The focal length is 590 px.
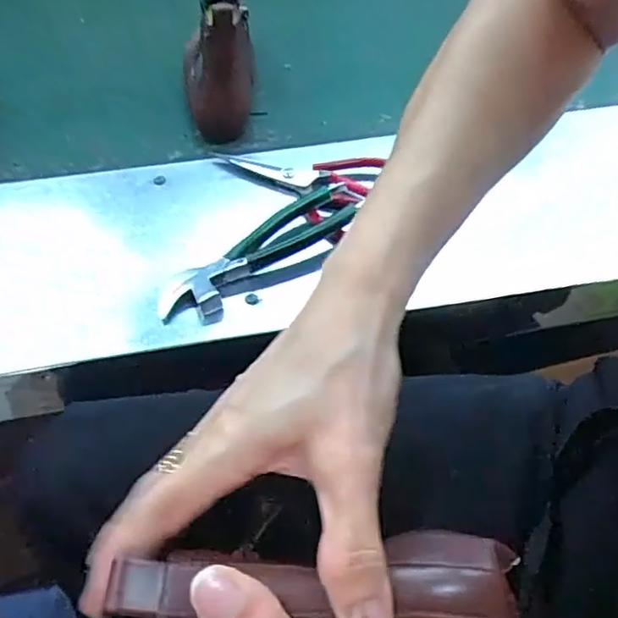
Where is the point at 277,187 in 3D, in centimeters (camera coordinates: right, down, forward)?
(-3.0, -11.5, 55.9)

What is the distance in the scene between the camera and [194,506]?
22.1 centimetres

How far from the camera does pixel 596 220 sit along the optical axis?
2.325ft

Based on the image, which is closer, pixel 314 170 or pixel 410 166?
pixel 410 166

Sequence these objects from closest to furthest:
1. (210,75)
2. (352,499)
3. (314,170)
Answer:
(352,499) < (314,170) < (210,75)

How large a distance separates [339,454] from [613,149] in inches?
24.07

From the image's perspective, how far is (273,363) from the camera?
0.229 meters

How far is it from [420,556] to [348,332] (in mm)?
89

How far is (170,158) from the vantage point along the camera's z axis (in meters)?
0.652

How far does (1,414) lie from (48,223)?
20.9cm

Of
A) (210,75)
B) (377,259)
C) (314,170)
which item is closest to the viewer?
(377,259)

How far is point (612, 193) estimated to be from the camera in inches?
27.42

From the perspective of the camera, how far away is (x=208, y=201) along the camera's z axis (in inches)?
22.42

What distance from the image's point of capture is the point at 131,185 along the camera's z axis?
1.849 ft

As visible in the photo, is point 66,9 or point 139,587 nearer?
point 139,587

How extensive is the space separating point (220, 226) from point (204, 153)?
107 millimetres

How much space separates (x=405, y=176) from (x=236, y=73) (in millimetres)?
484

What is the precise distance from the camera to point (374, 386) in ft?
0.711

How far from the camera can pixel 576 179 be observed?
2.238ft

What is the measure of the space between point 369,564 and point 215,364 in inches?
11.09

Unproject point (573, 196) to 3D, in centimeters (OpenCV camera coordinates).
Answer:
(31.0, -13.2, 69.2)

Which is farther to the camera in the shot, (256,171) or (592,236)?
(592,236)

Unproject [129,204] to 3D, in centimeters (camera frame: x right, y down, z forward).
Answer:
(-17.3, -10.1, 56.7)
